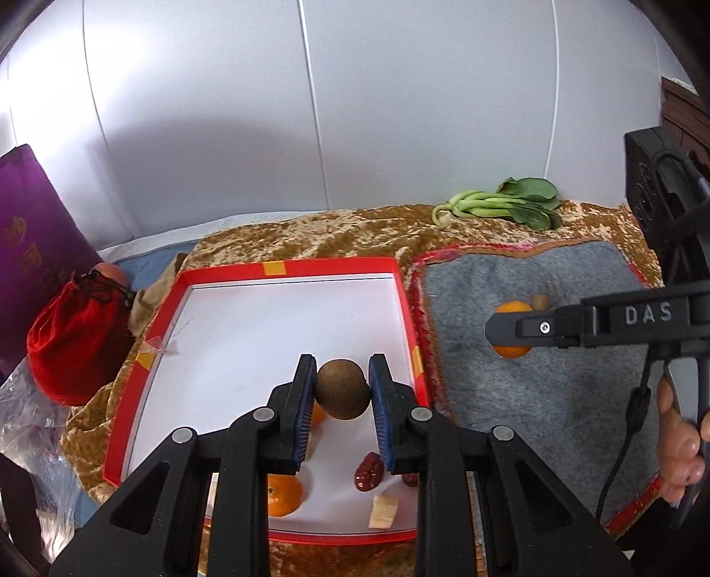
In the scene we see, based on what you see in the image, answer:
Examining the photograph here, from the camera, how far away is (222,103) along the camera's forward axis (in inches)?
11.70

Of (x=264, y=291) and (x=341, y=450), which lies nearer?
(x=341, y=450)

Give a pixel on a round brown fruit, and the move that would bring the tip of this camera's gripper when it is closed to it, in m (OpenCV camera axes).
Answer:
(343, 389), offset (0.001, 0.003, -0.030)

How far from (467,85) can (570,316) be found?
0.357 m

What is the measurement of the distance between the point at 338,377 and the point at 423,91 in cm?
37.4

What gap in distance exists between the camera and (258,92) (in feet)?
0.956

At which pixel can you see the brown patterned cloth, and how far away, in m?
(337, 240), 0.345 m

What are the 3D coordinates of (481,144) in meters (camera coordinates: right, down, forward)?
(0.213, -0.222, 0.335)

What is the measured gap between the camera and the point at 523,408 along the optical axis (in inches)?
7.03

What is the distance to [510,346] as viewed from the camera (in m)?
0.123

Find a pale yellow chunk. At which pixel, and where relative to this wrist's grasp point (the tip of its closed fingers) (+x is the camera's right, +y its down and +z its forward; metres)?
(384, 513), offset (0.026, 0.100, -0.007)

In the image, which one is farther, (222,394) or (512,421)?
(222,394)

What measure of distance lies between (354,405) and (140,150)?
504mm

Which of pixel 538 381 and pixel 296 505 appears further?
pixel 538 381

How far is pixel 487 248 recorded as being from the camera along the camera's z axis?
1.002ft

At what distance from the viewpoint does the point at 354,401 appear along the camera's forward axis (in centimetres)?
10.1

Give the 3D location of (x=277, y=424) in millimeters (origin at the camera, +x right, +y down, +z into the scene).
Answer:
(-20, 41, 75)

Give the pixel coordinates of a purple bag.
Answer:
[31,231]

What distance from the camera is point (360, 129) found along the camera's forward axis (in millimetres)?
335

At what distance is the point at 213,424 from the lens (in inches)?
7.52

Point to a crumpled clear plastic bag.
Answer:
(27, 426)

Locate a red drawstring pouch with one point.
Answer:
(76, 337)

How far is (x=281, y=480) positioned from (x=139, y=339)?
0.710 feet
